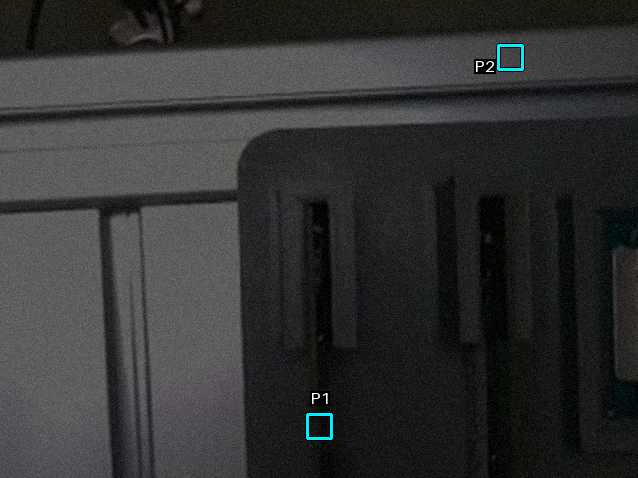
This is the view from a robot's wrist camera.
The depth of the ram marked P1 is 19.7 centimetres.
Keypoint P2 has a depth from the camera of 22.1 centimetres.
